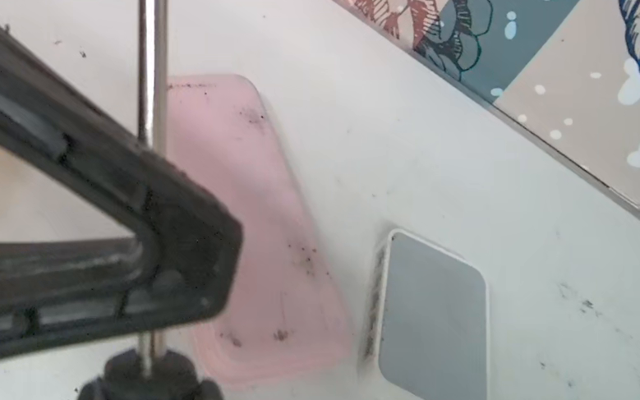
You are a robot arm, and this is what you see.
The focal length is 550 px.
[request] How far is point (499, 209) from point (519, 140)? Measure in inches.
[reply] ~3.5 in
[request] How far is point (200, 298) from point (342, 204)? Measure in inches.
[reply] ~14.0 in
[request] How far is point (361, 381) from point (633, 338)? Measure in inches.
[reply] ~8.6 in
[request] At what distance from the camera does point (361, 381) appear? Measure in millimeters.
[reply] It's about 377 mm away.
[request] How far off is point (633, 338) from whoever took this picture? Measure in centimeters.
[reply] Looks like 49.1 cm.
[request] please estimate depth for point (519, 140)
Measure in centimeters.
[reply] That's 56.4 cm.
